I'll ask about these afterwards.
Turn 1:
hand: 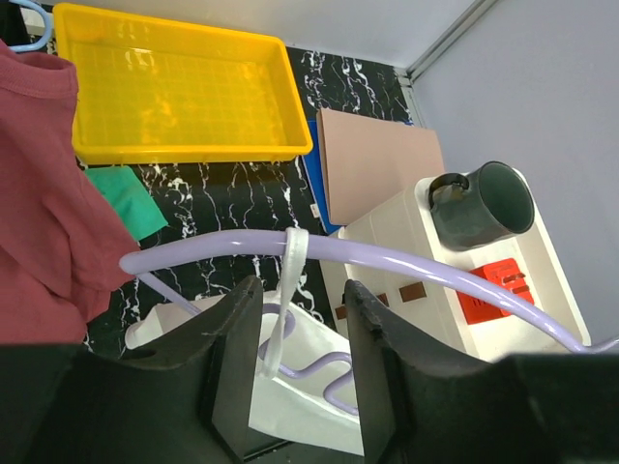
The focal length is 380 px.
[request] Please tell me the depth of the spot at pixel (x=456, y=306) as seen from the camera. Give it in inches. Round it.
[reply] 18
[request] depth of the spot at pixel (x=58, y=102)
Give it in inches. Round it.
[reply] 11
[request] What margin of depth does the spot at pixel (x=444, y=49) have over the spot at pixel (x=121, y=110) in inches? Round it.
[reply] 13
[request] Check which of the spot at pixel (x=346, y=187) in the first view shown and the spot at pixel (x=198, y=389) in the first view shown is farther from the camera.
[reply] spot at pixel (x=346, y=187) in the first view shown
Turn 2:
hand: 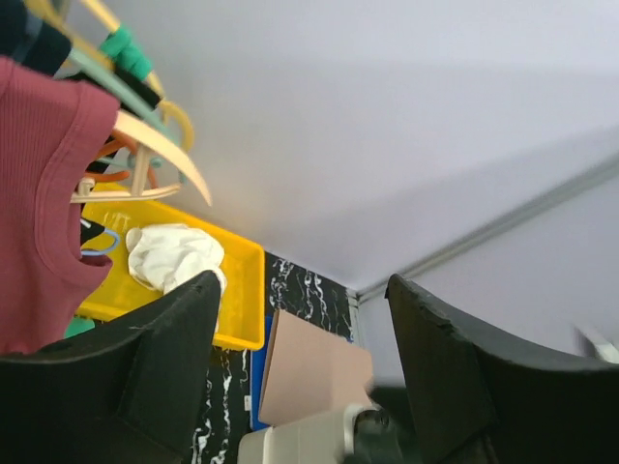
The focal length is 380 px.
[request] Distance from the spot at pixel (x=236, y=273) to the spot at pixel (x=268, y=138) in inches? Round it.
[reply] 13
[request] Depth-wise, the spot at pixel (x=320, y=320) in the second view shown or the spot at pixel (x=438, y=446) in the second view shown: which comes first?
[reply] spot at pixel (x=438, y=446) in the second view shown
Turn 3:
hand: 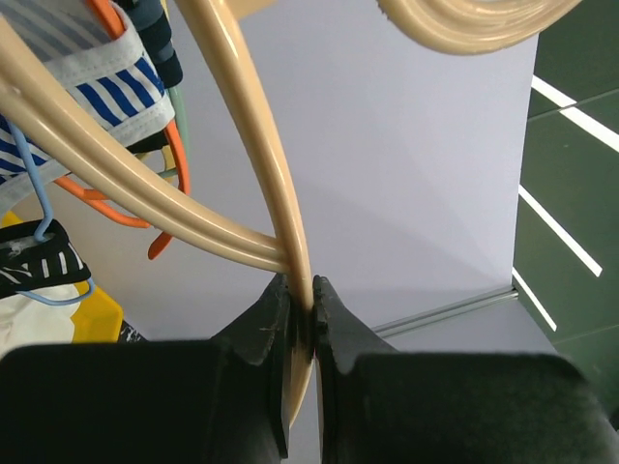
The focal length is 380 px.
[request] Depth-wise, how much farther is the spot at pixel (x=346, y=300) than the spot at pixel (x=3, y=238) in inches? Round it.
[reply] 30
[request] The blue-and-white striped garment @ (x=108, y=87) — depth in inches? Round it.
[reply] 7
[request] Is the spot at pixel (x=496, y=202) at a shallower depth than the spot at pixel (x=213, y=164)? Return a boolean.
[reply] False
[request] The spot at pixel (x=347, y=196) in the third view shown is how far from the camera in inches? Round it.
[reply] 29
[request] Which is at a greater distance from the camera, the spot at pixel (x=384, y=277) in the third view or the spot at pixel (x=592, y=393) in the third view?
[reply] spot at pixel (x=384, y=277) in the third view
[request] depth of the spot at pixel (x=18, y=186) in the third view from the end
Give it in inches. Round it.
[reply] 12
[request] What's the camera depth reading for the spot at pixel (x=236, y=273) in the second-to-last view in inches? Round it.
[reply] 34
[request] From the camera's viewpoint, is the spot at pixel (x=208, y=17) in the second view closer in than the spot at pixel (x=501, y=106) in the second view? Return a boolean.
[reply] True
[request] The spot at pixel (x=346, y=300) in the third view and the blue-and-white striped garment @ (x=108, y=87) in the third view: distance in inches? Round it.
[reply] 33
